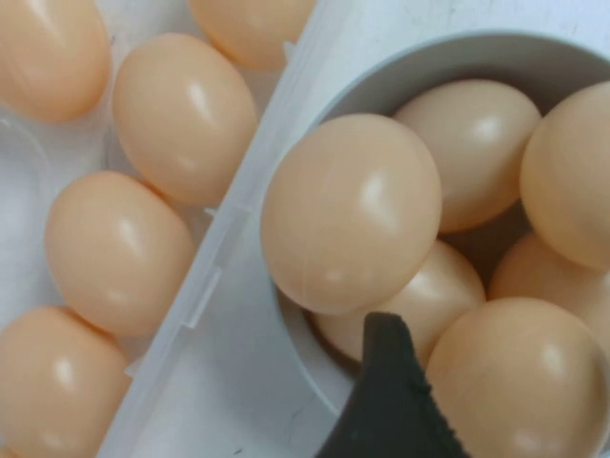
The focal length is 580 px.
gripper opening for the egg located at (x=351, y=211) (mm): 42
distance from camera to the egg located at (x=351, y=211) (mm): 131
